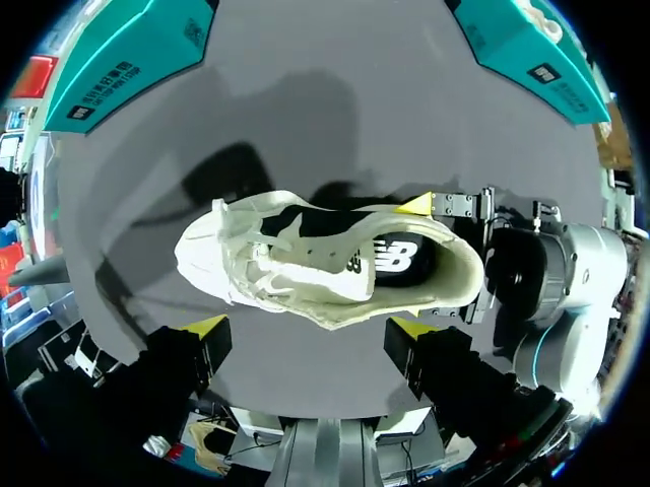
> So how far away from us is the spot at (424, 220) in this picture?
0.142 m
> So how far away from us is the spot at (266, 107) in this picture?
0.204 m
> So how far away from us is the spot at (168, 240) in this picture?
0.249 m
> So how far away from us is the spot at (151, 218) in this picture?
0.244 m
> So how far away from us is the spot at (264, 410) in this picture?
0.317 m
